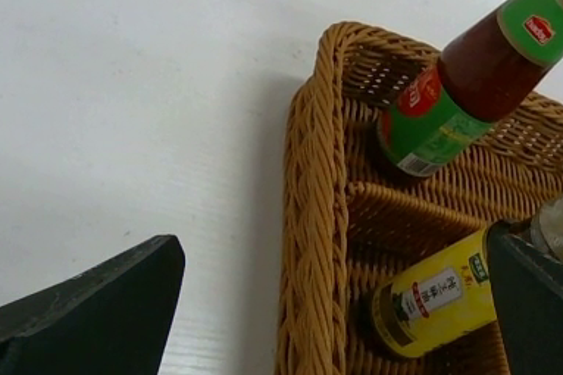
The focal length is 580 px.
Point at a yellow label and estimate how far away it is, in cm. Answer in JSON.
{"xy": [438, 300], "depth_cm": 26.2}
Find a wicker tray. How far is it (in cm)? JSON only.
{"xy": [347, 205], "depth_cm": 29.7}
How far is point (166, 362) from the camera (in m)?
0.260
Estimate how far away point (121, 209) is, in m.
0.283
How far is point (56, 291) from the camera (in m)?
0.101
